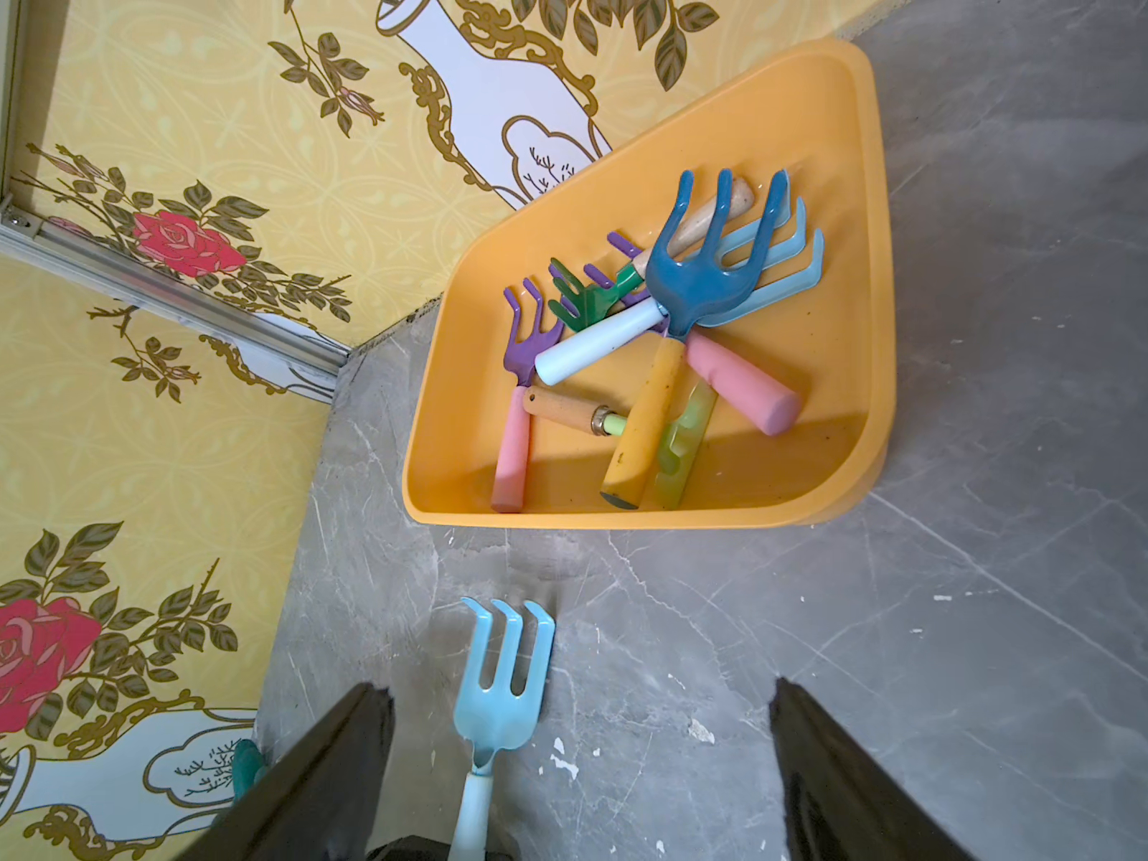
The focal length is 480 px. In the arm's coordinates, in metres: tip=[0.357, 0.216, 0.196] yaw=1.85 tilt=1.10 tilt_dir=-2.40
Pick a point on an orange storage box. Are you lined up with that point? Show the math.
Orange storage box: at (792, 118)
Where the gripper would land, going straight down: (838, 702)
Gap right in the picture ≈ 0.053 m, after correcting for the viewing angle (in raw pixels, the point is left of the landing spot)
Gap up in the picture ≈ 0.307 m
Picture right, in the arm's axes = (cos(yaw), sin(yaw)) = (cos(1.85), sin(1.85)) = (-0.276, 0.961)
Picture up, in the arm's axes = (-sin(yaw), cos(yaw)) = (-0.961, -0.276)
Move = gap right * picture right + gap up * picture up = 0.053 * (-0.276, 0.961) + 0.307 * (-0.961, -0.276) = (-0.310, -0.034) m
Goal = tip + move = (0.357, 0.216) + (-0.310, -0.034) = (0.047, 0.182) m
Distance to move = sqrt((-0.310)^2 + (-0.034)^2) = 0.312 m
Lined up (within 0.02 m)? 0.312 >= 0.02, so no
